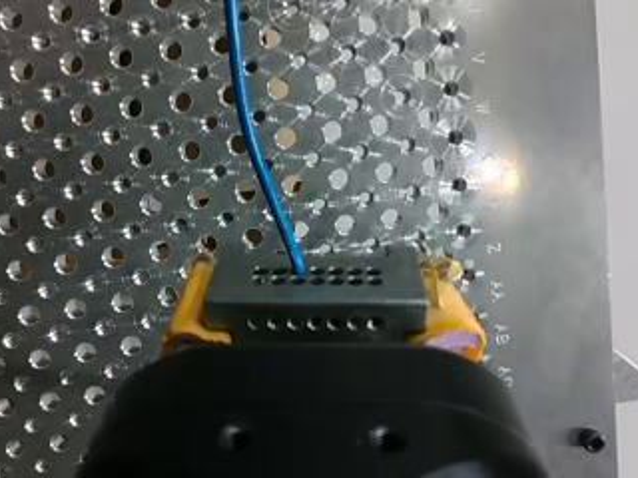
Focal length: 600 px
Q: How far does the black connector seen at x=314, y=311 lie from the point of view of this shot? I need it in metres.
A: 0.112m
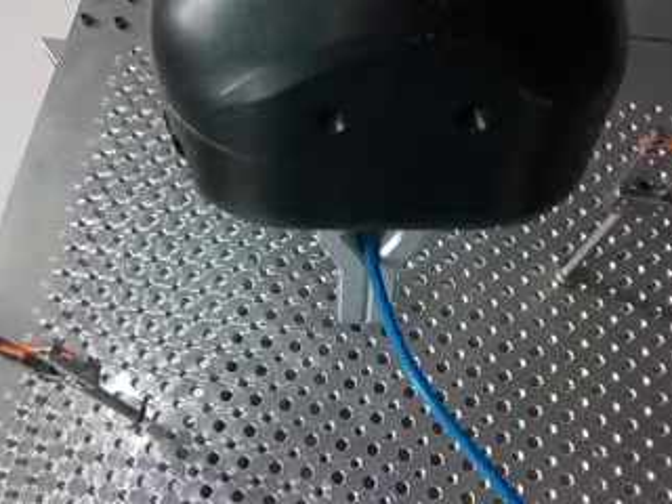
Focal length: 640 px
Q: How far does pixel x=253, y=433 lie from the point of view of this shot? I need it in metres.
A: 0.408m
